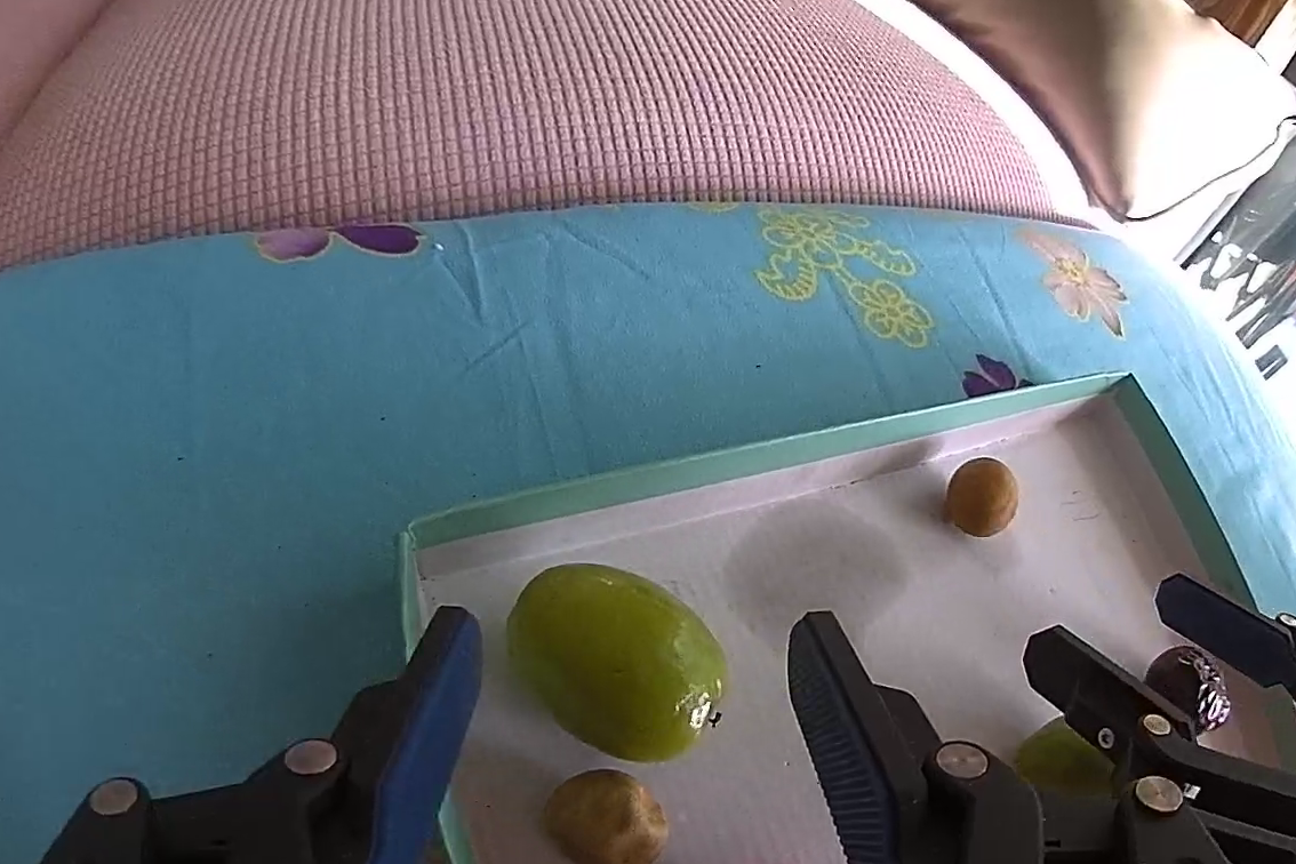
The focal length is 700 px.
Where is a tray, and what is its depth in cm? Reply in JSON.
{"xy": [765, 532], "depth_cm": 19.9}
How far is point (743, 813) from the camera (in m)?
0.15
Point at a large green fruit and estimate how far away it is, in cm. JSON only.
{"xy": [625, 666], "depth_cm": 13.4}
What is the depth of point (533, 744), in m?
0.15
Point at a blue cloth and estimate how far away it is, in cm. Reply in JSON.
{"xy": [98, 527], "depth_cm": 15.3}
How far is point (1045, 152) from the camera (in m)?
0.42
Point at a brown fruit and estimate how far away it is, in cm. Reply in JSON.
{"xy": [981, 496], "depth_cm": 20.2}
